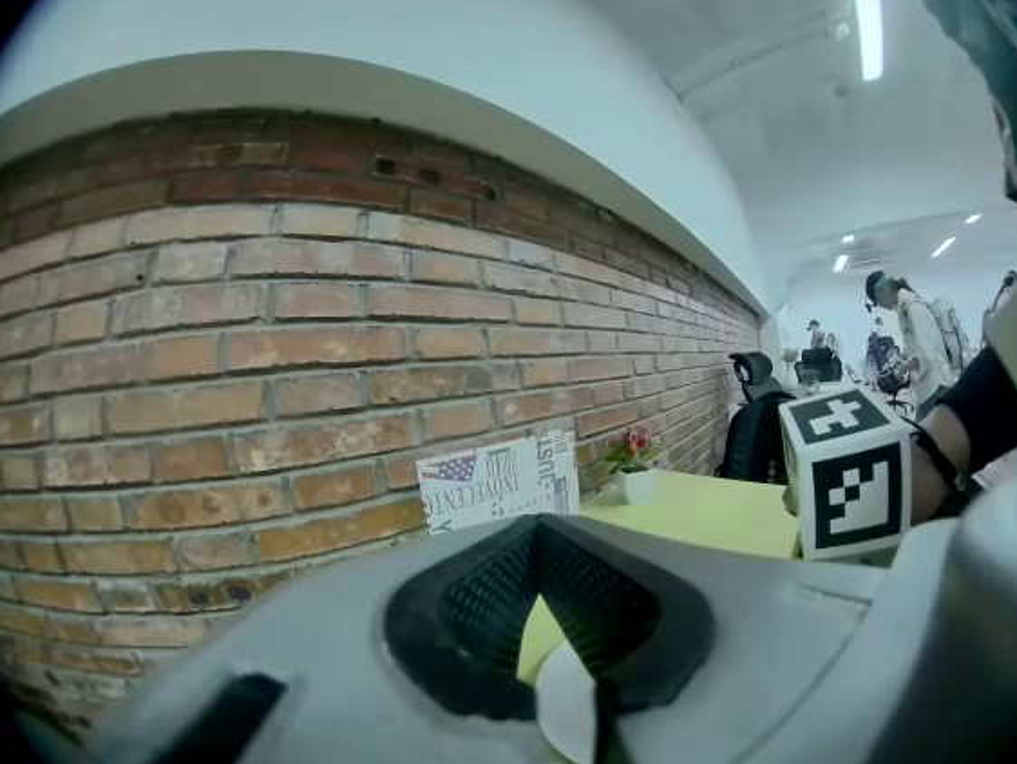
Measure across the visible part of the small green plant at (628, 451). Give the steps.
Physical size ~ 8.8 cm
Endpoints: (607, 460), (650, 444)
Size in the image = sqrt((650 - 607)**2 + (460 - 444)**2) = 46 px
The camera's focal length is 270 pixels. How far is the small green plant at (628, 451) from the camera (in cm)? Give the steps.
Depth = focal length * physical size / size in the image = 270 * 8.8 / 46 = 51.7 cm
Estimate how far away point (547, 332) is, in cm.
51.7
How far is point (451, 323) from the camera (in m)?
0.402
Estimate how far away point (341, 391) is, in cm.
30.4
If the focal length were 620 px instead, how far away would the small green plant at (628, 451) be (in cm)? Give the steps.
Depth = focal length * physical size / size in the image = 620 * 8.8 / 46 = 118.6 cm
